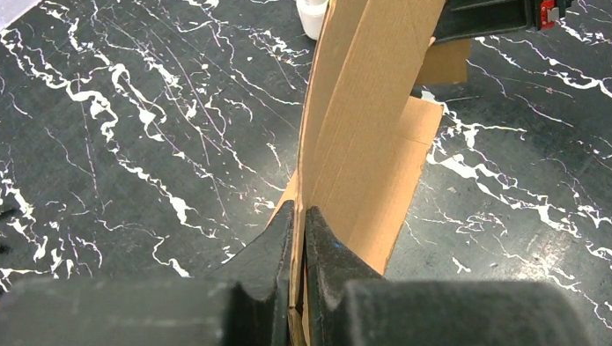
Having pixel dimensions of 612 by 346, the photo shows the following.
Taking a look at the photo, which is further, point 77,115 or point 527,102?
point 77,115

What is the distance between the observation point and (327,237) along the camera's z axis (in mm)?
105

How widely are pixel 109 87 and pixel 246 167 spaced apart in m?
0.189

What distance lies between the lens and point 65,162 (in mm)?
384

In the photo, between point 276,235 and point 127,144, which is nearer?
point 276,235

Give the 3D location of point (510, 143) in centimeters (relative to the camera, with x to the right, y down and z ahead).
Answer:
(17.8, -2.6, 32.8)

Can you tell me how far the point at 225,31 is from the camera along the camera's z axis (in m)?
0.417

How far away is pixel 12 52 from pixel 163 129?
243 mm

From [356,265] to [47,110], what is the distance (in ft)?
1.463

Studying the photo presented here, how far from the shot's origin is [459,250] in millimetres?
302

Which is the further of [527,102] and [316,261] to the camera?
[527,102]

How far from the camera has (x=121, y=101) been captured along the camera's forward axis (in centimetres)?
40.1

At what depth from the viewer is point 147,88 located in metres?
0.403

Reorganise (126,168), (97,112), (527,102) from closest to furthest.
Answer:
(527,102)
(126,168)
(97,112)

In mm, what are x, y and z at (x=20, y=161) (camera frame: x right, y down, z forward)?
(-296, -12, 391)

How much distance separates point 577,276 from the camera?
284mm

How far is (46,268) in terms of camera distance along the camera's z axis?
34.4cm

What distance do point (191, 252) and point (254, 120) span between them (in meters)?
0.136

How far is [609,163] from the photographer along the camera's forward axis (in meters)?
0.310

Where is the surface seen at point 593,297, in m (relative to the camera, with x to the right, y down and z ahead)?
(0.212, 0.091, 0.278)

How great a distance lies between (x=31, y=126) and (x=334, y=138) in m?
0.402

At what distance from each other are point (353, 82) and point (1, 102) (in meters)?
0.454

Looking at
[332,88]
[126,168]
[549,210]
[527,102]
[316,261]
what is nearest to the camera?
[316,261]
